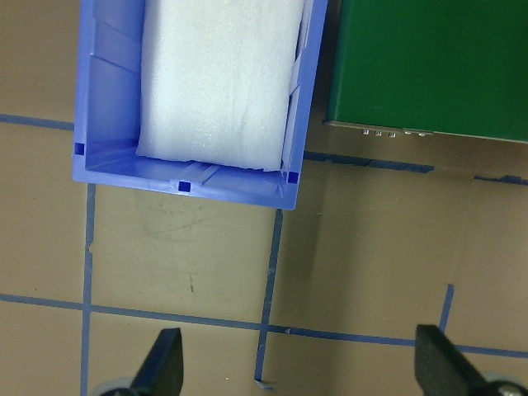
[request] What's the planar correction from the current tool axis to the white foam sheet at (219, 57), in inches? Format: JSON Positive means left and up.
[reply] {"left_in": 2.5, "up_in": 7.3}
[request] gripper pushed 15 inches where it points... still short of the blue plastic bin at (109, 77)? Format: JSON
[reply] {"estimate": false}
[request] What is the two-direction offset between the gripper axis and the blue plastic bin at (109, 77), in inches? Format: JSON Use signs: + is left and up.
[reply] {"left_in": 6.3, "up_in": 5.9}
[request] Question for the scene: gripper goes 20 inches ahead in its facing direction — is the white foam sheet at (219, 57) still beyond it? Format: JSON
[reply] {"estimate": false}
